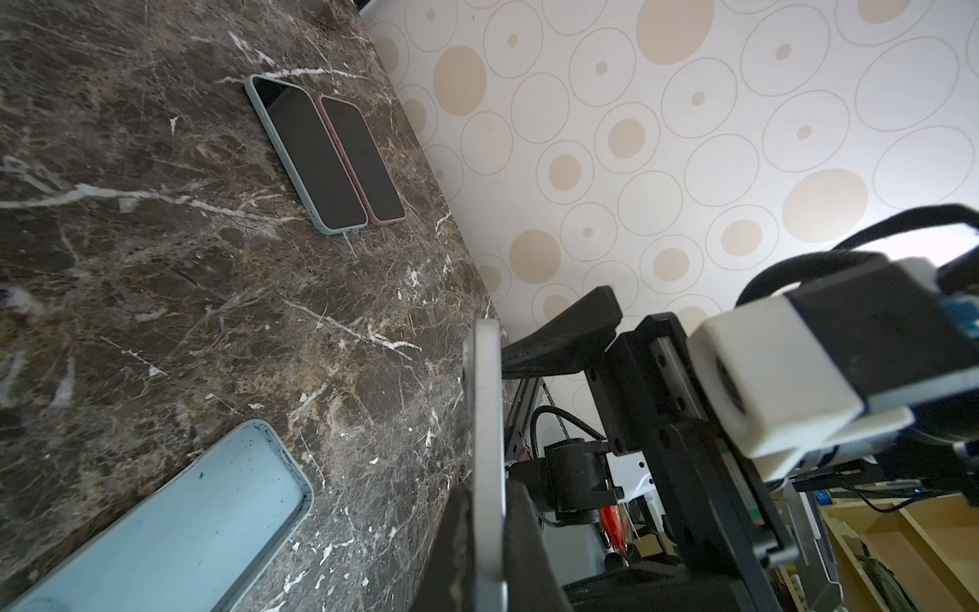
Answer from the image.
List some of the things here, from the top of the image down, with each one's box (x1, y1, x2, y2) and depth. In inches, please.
black smartphone: [316, 95, 405, 225], 17.0 in
light blue phone case: [5, 420, 314, 612], 7.5 in

